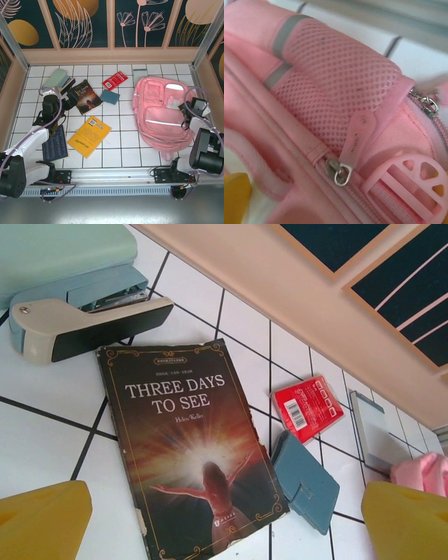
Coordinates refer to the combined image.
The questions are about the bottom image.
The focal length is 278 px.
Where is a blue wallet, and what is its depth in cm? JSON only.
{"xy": [304, 479], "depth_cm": 32.7}
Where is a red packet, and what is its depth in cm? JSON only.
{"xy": [306, 407], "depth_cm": 41.0}
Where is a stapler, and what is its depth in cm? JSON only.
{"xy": [84, 322], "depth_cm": 22.6}
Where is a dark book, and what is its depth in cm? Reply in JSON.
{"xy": [189, 448], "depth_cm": 26.4}
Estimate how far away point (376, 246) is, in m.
0.41
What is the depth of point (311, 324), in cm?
53.4
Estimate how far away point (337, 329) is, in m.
0.54
